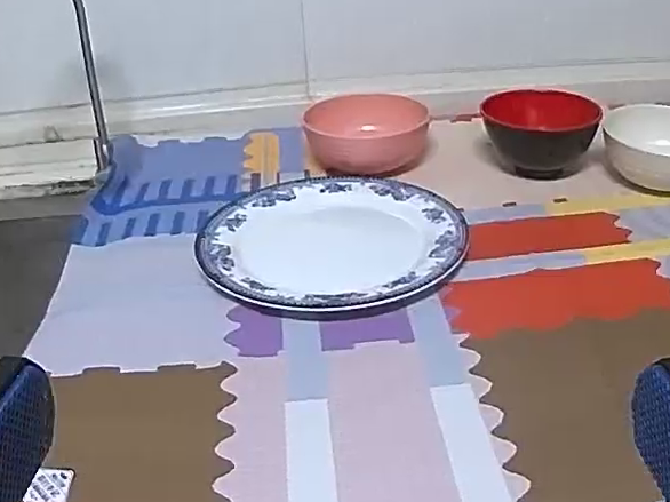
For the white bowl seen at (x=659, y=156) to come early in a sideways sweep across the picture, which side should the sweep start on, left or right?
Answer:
Right.
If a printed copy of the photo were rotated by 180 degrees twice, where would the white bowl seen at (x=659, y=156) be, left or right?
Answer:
Right.
